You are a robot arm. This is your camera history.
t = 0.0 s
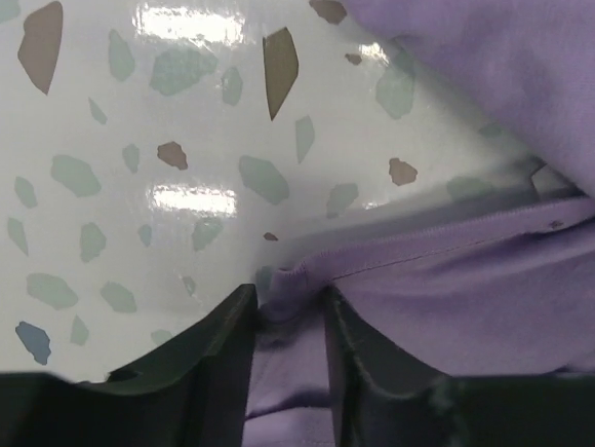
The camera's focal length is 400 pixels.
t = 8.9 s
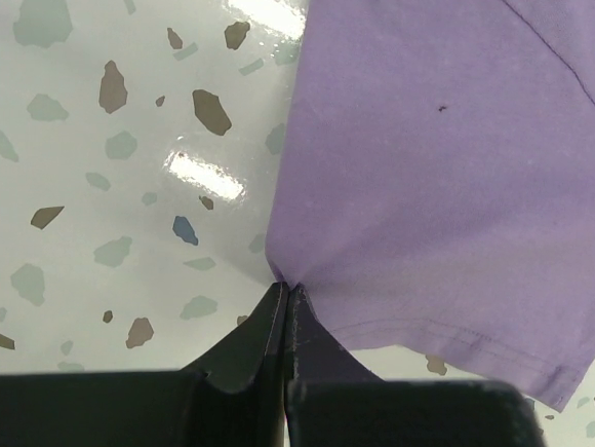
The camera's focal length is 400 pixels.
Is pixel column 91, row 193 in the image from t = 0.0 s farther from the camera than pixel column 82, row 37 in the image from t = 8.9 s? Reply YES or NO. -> NO
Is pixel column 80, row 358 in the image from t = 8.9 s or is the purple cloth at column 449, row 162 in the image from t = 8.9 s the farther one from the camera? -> pixel column 80, row 358 in the image from t = 8.9 s
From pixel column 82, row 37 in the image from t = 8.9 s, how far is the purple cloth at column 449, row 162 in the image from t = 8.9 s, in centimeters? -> 16.3 centimetres
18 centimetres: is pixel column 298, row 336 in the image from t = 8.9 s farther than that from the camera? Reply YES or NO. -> NO
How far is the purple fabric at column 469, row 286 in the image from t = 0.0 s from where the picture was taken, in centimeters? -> 14.1 centimetres
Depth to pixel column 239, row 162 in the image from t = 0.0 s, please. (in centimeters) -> 13.8 centimetres
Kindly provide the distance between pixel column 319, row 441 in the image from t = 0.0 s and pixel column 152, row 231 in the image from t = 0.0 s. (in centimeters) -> 11.0 centimetres
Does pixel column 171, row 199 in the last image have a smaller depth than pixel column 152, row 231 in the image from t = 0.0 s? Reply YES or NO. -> NO
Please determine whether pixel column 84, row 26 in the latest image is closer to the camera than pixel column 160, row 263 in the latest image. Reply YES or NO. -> YES
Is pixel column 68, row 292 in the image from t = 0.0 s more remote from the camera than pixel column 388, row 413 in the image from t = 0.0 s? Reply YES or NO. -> YES
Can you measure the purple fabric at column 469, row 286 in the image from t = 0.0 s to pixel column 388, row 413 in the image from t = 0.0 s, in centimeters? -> 10.9 centimetres
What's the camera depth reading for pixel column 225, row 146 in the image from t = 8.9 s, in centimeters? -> 17.8 centimetres
